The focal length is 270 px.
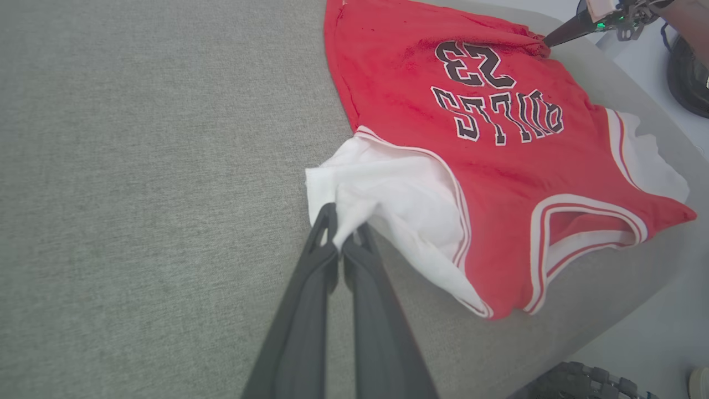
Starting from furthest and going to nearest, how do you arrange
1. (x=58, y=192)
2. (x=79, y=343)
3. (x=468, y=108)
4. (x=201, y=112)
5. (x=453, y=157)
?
(x=468, y=108)
(x=453, y=157)
(x=201, y=112)
(x=58, y=192)
(x=79, y=343)

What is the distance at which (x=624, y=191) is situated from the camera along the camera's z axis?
271 mm

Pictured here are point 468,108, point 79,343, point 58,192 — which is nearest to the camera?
point 79,343

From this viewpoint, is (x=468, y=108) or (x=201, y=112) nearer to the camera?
(x=201, y=112)

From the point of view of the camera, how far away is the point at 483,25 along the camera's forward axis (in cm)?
36.1

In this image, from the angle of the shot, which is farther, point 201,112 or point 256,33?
point 256,33

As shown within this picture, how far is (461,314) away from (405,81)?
0.21 meters

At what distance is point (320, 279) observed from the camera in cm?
7.0

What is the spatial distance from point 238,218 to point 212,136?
0.213 ft

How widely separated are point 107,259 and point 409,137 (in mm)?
217

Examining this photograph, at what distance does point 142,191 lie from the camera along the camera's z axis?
0.532 ft

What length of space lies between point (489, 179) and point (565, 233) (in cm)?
8.0

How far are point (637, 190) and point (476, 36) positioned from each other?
25.0 cm

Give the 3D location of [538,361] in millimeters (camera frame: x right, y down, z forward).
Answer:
(131, 123, 190)

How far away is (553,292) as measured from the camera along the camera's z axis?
0.21 meters

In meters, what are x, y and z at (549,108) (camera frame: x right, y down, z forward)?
(0.222, -0.093, 0.309)

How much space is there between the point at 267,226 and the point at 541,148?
0.27 m

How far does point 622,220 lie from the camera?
0.812 ft

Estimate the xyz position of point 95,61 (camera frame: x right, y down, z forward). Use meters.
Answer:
(-0.205, -0.101, 0.202)

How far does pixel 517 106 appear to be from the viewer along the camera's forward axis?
296mm

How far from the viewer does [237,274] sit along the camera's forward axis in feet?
0.52

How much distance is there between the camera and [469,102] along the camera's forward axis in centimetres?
27.8

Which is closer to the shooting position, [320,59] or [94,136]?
[94,136]
